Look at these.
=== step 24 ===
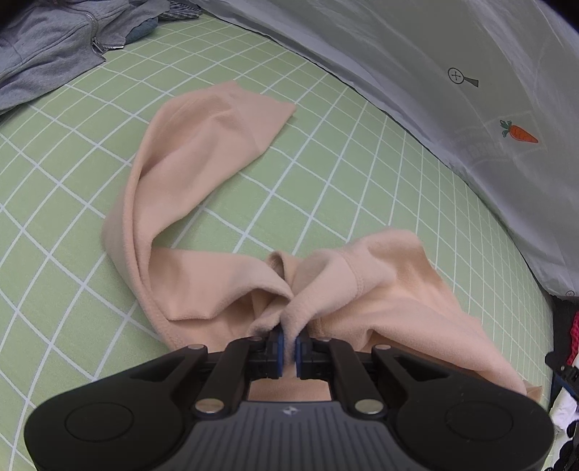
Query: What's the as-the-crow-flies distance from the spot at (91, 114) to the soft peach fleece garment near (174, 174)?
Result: About 14.0 cm.
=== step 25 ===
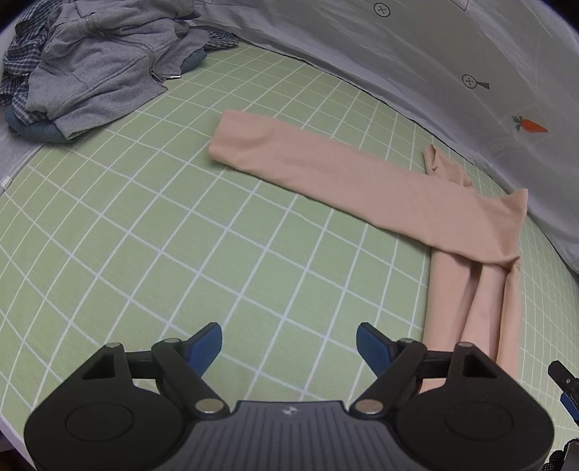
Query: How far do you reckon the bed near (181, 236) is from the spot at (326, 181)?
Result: It's about 16.2 cm.
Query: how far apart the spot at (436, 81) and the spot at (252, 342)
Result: The distance is about 51.0 cm.
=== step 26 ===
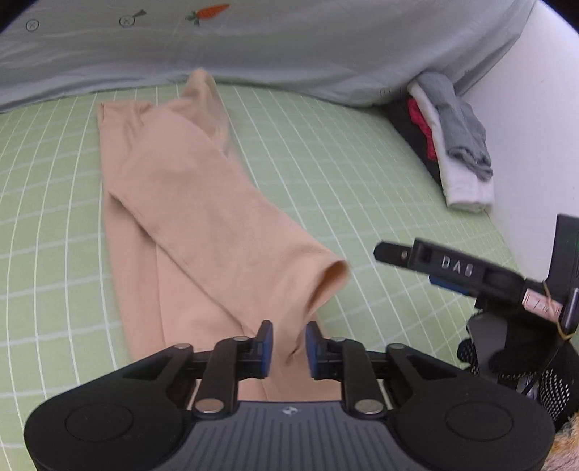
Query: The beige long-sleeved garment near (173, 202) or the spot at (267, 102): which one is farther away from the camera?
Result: Looks like the spot at (267, 102).
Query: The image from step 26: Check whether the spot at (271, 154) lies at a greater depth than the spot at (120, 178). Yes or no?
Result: yes
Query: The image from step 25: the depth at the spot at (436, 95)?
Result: It's 37.3 cm away.
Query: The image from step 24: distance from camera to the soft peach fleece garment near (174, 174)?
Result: Its depth is about 16.9 cm.
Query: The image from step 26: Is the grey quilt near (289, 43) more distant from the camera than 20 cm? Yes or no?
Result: yes
